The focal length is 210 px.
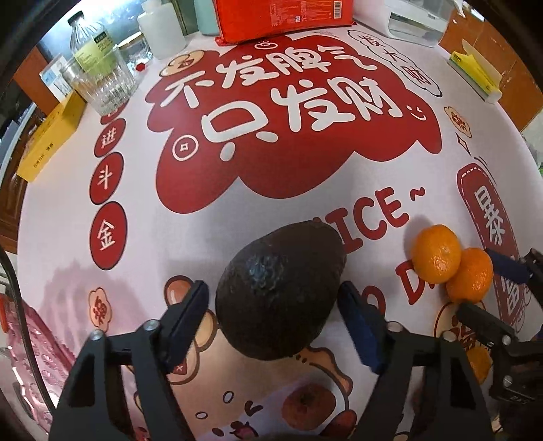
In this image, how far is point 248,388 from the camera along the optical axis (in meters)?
0.11

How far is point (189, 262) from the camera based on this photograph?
13.5 centimetres

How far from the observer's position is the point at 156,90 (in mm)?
197

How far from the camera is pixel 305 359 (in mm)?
114

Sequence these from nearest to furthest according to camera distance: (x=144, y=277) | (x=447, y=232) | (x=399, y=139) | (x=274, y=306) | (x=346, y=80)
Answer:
(x=274, y=306) → (x=447, y=232) → (x=144, y=277) → (x=399, y=139) → (x=346, y=80)

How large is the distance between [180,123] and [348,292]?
7.91 inches

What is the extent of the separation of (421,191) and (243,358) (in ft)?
0.61

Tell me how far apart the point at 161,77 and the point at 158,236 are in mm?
241

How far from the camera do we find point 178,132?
0.553 ft

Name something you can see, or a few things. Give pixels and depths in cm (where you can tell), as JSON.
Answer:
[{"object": "ribbed glass", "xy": [101, 88]}, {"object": "red-and-white printed tablecloth", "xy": [203, 217], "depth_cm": 14.3}, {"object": "clear bottle", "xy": [90, 40]}, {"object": "pink patterned bag", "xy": [34, 339]}]

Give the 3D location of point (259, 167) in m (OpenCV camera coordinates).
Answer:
(-0.008, -0.047, 0.152)

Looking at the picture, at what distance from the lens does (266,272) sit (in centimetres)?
7.8

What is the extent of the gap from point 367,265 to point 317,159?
0.09 meters

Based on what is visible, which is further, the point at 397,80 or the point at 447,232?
the point at 397,80

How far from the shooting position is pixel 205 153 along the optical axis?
0.521ft

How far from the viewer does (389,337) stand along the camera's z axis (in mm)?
63

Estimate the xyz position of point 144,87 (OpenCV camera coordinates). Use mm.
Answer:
(-181, -205, 205)

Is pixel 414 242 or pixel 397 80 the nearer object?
pixel 414 242
